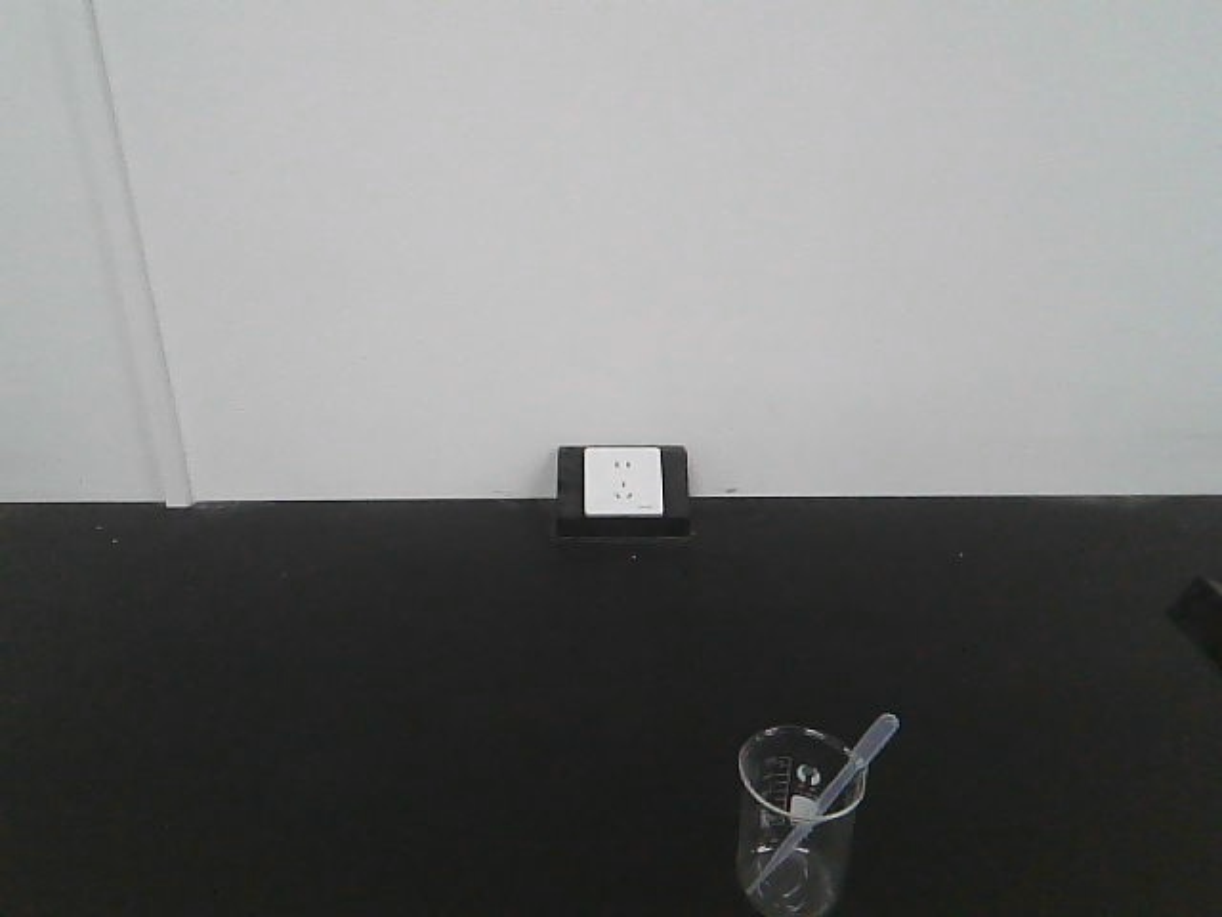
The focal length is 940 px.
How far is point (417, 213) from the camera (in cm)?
96.5
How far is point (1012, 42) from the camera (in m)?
0.910
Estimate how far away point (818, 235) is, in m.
0.981
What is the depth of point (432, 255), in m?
0.979
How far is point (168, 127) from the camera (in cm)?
92.7
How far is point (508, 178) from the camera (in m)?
0.951
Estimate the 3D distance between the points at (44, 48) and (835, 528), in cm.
92.7
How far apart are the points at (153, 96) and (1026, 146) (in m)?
0.869
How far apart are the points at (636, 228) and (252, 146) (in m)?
0.394
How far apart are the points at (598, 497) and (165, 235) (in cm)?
52.8
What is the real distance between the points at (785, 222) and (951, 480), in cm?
37.8
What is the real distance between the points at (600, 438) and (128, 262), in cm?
52.9
